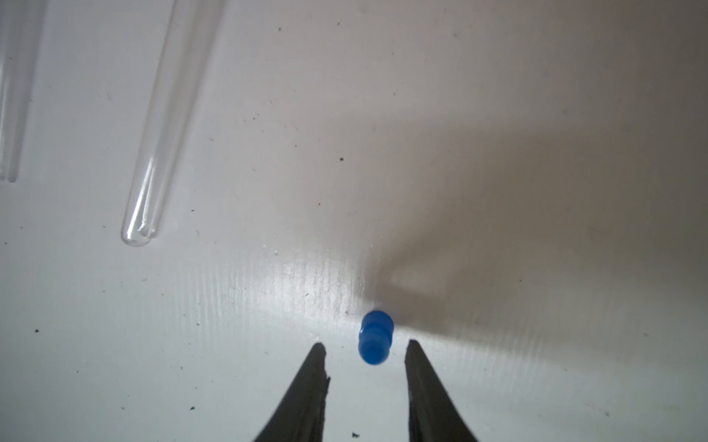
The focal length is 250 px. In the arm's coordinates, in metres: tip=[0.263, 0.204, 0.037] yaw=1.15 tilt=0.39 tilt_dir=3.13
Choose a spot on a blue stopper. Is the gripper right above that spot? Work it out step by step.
Blue stopper: at (377, 323)
Going straight down, the gripper lands at: (366, 338)
Gap right in the image ≈ 0.004 m
Gap up in the image ≈ 0.001 m
Image right, in the arm's axes = (cos(yaw), sin(yaw)) = (cos(1.15), sin(1.15)) = (0.408, 0.913)
Image up, in the arm's axes = (-sin(yaw), cos(yaw)) = (-0.913, 0.408)
Move = gap right × image right + gap up × image up = 0.004 × (0.408, 0.913) + 0.001 × (-0.913, 0.408) = (0.001, 0.004) m
New position = tip + move = (0.263, 0.204) + (0.001, 0.004) = (0.264, 0.208) m
Distance to move = √(0.001² + 0.004²) = 0.004 m
Lined up (within 0.02 m)? 0.004 < 0.02, so yes
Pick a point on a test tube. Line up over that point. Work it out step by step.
Test tube: at (195, 16)
Going straight down, the gripper lands at: (366, 338)
Gap right in the image ≈ -0.088 m
Gap up in the image ≈ 0.138 m
Image right, in the arm's axes = (cos(yaw), sin(yaw)) = (cos(1.15), sin(1.15)) = (0.408, 0.913)
Image up, in the arm's axes = (-sin(yaw), cos(yaw)) = (-0.913, 0.408)
Move = gap right × image right + gap up × image up = -0.088 × (0.408, 0.913) + 0.138 × (-0.913, 0.408) = (-0.162, -0.024) m
New position = tip + move = (0.263, 0.204) + (-0.162, -0.024) = (0.101, 0.180) m
Distance to move = √((-0.162)² + (-0.024)²) = 0.164 m
Lined up before the move (within 0.02 m)? 0.164 ≥ 0.02, so no
